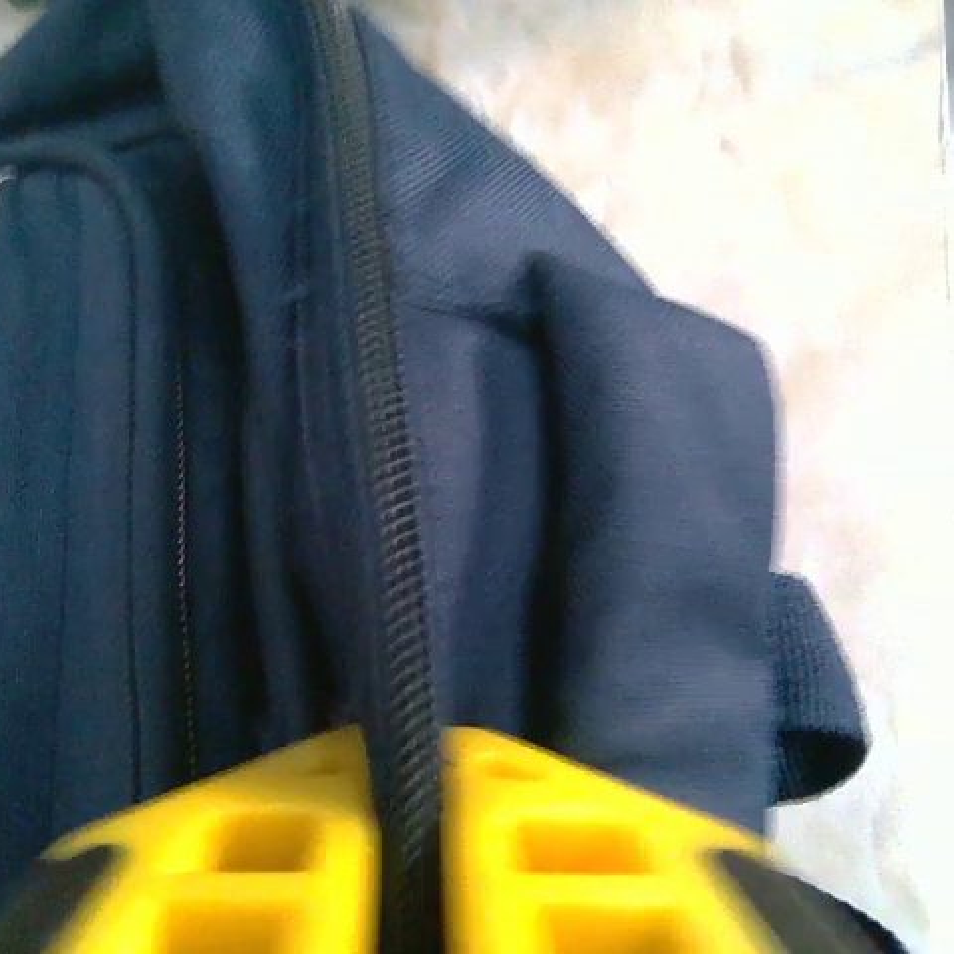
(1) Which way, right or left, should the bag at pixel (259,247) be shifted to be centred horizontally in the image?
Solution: right
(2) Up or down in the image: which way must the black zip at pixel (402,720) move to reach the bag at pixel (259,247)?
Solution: up
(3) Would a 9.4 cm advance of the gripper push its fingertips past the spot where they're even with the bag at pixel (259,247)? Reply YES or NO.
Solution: YES
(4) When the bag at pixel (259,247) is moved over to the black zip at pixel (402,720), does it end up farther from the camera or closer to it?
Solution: closer
